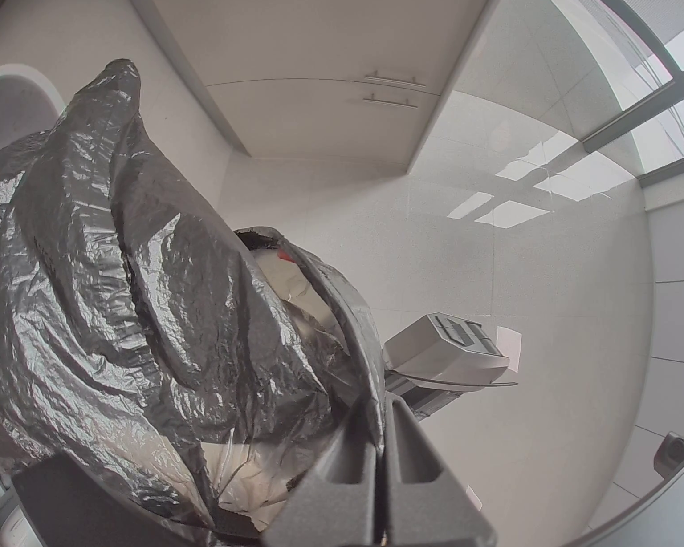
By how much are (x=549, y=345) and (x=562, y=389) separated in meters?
0.296

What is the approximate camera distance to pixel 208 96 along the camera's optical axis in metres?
0.612

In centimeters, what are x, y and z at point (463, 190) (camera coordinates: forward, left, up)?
(88.1, -51.9, 36.7)

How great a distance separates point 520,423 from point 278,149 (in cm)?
163.9

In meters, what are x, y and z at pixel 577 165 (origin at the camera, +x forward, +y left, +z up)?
(0.871, -1.388, 0.671)

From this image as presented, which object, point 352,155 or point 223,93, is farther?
point 352,155

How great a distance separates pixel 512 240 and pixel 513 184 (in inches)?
11.54

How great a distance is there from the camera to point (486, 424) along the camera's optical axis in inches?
30.92

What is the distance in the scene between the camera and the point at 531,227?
33.50 inches

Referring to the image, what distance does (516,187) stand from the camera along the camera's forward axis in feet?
2.862

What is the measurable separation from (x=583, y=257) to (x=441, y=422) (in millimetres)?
1125

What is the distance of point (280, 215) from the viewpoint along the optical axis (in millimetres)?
903

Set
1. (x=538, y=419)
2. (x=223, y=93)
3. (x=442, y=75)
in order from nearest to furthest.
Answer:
(x=442, y=75) → (x=223, y=93) → (x=538, y=419)

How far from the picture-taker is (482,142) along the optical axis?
901 mm

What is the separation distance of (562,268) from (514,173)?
534mm

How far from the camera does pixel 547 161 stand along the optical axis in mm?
880

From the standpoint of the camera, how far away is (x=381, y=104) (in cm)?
56.1

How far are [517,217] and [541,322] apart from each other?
509 millimetres

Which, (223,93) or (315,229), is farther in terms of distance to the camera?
(315,229)

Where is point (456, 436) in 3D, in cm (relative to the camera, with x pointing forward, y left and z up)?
(79.1, -47.4, -71.5)

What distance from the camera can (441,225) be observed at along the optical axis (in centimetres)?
87.0

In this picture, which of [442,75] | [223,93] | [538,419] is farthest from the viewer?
[538,419]

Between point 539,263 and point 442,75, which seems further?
point 539,263
